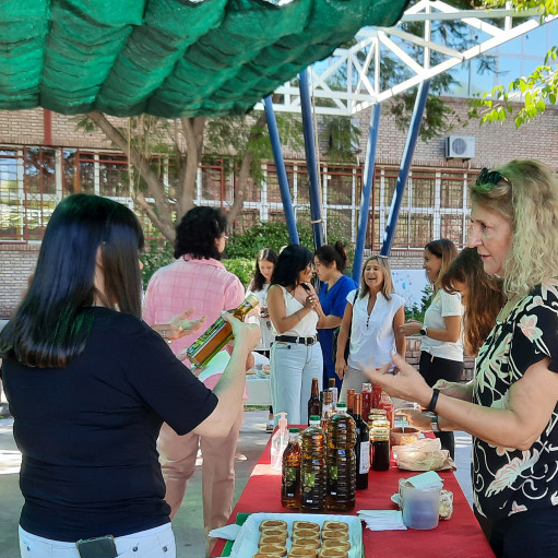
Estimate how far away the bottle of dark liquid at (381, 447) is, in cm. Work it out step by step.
Edges: (380, 419), (379, 471)
Real size ≈ 23.1 cm
Size in the image = √((380 - 379)² + (471 - 419)²) = 52 px
Focal length ≈ 680 px
Distance = focal length · real size / size in the image = 680 · 23.1 / 52 = 302.1 cm
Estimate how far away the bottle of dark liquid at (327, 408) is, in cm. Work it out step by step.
Edges: (329, 388), (326, 433)
Real size ≈ 18.7 cm
Size in the image = √((329 - 326)² + (433 - 388)²) = 45 px
Distance = focal length · real size / size in the image = 680 · 18.7 / 45 = 282.6 cm
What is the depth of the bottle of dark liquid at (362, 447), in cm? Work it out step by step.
Edges: (360, 393), (364, 489)
Real size ≈ 39.1 cm
Size in the image = √((364 - 360)² + (489 - 393)²) = 96 px
Distance = focal length · real size / size in the image = 680 · 39.1 / 96 = 277.0 cm
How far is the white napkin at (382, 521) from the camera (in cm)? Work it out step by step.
Edges: (357, 512), (407, 528)
Real size ≈ 18.2 cm
Size in the image = √((407 - 357)² + (528 - 512)²) = 52 px
Distance = focal length · real size / size in the image = 680 · 18.2 / 52 = 238.0 cm
